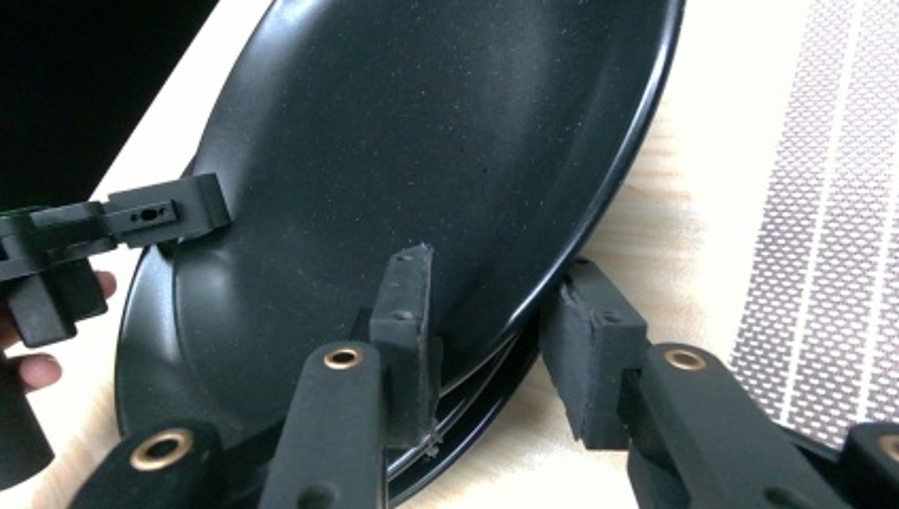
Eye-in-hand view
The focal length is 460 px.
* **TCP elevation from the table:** 0.044 meters
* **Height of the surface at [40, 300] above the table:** 0.073 meters
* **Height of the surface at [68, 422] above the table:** 0.000 meters
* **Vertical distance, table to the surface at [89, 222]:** 0.076 meters
